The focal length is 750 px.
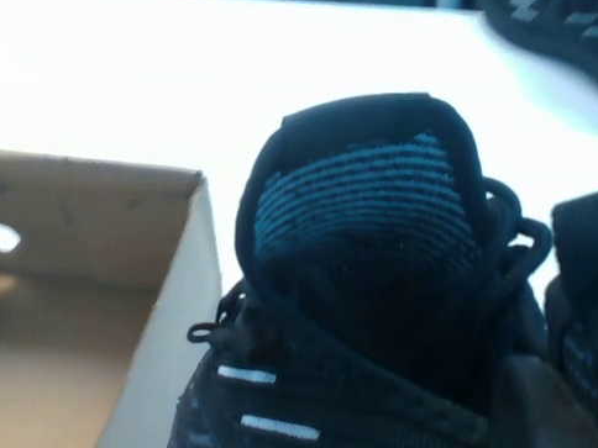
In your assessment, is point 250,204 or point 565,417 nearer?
point 565,417

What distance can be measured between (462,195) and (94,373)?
15.70 inches

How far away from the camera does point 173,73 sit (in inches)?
31.54

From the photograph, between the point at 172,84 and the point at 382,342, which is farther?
the point at 172,84

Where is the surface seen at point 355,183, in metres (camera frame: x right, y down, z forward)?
(0.011, -0.008, 0.147)

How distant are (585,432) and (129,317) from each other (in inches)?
18.44

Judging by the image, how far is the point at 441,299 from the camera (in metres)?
0.162

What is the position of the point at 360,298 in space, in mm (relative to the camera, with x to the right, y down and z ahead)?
(13, 16, 163)

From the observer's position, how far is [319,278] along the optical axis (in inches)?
6.14

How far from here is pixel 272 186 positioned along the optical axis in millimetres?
142

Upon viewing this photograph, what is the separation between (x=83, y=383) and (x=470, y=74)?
0.479 meters

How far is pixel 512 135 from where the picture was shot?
67.7 centimetres

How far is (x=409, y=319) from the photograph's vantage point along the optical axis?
0.541 feet

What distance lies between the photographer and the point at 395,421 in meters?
0.132

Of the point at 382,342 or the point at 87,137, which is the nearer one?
the point at 382,342

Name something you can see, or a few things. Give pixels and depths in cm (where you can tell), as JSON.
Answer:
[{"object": "box wall", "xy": [148, 353]}, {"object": "shoe", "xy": [371, 264], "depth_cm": 16.0}]

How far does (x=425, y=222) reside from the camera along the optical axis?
154 millimetres
